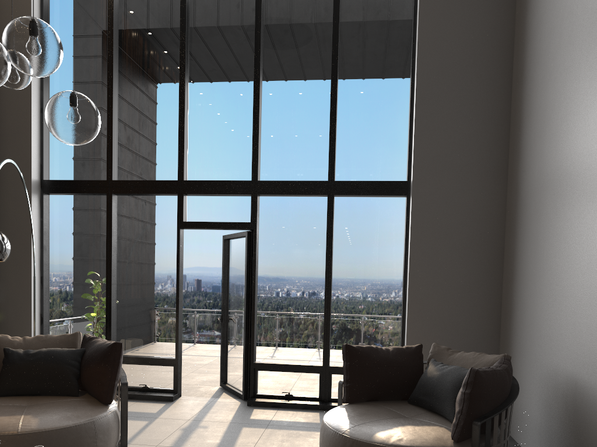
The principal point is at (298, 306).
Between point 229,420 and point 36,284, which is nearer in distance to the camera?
point 229,420

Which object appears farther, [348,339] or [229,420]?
[348,339]

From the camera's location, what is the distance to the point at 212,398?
6004mm

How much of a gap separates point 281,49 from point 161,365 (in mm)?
3850

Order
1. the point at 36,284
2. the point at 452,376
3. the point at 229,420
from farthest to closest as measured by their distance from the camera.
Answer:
the point at 36,284
the point at 229,420
the point at 452,376

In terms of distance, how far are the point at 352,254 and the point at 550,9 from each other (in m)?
2.81

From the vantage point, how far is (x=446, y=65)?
5.23 meters

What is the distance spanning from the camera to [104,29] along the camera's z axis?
5931mm

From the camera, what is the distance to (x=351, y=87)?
5621 millimetres

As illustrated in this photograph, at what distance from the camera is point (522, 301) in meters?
4.62

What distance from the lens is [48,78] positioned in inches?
237

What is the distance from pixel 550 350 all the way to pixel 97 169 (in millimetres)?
5187

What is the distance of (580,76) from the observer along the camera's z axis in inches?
138

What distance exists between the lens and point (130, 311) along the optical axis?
6.06 metres

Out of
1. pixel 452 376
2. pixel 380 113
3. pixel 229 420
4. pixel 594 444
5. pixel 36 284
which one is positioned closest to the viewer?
pixel 594 444

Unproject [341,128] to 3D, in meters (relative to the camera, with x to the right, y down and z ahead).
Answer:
(0.48, -1.97, 5.66)

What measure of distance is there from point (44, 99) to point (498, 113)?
16.7 feet

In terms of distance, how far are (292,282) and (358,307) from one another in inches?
31.6

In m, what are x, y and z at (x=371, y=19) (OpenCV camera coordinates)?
(0.80, -3.13, 5.56)

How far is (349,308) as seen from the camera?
5744mm

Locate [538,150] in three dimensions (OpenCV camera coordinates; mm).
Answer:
(2029, -1318, 4305)

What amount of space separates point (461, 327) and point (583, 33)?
281 centimetres

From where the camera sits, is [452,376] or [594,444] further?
[452,376]
